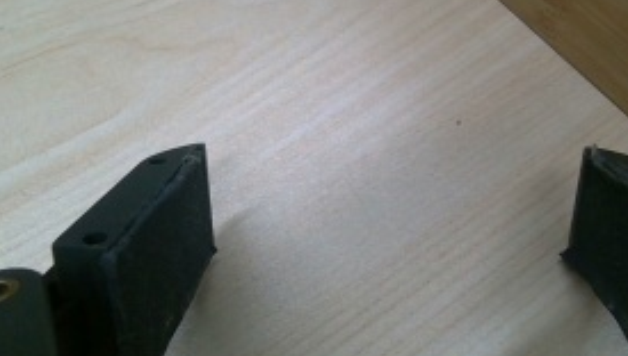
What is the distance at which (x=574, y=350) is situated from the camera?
0.302 ft

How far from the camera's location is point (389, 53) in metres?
0.126

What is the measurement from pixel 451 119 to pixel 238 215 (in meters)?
0.054

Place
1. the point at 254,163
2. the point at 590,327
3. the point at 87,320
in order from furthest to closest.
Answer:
1. the point at 254,163
2. the point at 590,327
3. the point at 87,320

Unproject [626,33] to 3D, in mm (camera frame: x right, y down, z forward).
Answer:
(68, -32, 101)

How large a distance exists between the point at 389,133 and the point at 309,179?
0.022 metres

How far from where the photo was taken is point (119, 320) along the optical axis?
0.065 meters

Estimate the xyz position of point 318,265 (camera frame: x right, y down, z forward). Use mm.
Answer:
(1, 18, 104)

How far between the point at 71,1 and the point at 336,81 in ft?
0.263

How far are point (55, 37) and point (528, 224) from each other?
129 mm

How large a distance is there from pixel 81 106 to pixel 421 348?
97 mm

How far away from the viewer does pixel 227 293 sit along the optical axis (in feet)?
0.337

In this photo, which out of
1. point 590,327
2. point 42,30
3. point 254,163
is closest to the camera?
point 590,327

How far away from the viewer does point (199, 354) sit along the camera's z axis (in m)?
0.098

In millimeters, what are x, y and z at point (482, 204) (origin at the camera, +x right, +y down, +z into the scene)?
(37, 6, 106)

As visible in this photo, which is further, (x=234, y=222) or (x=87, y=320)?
(x=234, y=222)

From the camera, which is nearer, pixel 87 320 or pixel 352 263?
pixel 87 320

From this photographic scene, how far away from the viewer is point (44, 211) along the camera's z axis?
4.47 inches

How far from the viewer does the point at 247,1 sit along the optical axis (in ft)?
0.449

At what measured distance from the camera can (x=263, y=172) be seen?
0.373 ft

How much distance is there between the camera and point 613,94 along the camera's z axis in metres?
0.113

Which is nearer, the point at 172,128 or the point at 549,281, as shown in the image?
the point at 549,281

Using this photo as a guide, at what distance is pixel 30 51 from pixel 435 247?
11.5 centimetres
